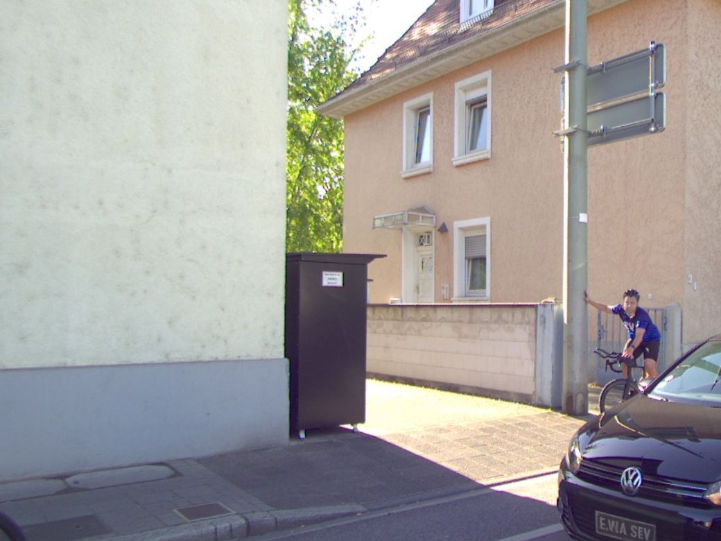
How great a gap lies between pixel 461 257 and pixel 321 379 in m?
9.70

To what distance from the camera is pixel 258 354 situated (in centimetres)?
723

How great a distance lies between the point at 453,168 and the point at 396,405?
8.66 meters

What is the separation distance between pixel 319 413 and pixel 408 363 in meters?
5.13

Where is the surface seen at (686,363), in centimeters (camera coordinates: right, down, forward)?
(248, 68, 494)

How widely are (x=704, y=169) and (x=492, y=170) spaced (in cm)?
510

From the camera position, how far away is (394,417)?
8.66 m

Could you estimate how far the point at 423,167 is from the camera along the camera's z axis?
1794 centimetres

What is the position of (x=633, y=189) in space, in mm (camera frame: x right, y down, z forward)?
(5111, -1484, 12485)

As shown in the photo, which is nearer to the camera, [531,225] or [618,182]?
[618,182]

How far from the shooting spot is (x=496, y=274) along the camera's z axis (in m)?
15.6

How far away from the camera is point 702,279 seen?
1173cm

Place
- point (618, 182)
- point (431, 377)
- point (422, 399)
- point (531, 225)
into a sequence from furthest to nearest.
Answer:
point (531, 225), point (618, 182), point (431, 377), point (422, 399)

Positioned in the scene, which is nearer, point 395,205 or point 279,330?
point 279,330

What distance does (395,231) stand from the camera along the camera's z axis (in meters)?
19.0

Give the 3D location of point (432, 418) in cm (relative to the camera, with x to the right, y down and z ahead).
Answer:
(90, 179, 856)

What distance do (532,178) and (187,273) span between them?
31.7 feet

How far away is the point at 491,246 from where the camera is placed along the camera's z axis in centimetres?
1573

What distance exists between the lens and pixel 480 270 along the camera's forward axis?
54.8ft

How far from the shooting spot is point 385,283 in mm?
19376

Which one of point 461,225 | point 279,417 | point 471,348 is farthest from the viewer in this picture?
point 461,225

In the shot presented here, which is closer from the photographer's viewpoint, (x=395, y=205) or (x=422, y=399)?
(x=422, y=399)

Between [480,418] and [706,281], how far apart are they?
5987mm
